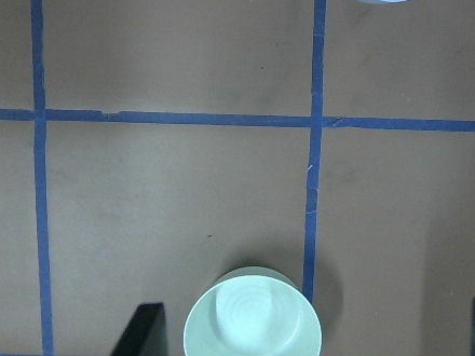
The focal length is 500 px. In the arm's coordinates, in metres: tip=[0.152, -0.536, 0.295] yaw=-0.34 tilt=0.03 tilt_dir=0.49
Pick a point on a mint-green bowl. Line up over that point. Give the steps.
Mint-green bowl: at (252, 344)
Spot straight below the gripper: (285, 166)
Gap right in the picture ~ -0.036 m
Gap up in the picture ~ -0.174 m
Picture right, in the arm's axes = (cos(yaw), sin(yaw)) = (cos(-0.34), sin(-0.34)) = (0.943, -0.333)
Picture up, in the arm's axes = (-sin(yaw), cos(yaw)) = (0.333, 0.943)
Move = gap right * picture right + gap up * picture up = -0.036 * (0.943, -0.333) + (-0.174) * (0.333, 0.943) = (-0.092, -0.152) m
Goal = tip + move = (0.152, -0.536) + (-0.092, -0.152) = (0.060, -0.688) m
Distance to move = sqrt((-0.092)**2 + (-0.152)**2) = 0.178 m
Lined up already (within 0.02 m)? 0.178 >= 0.02, so no
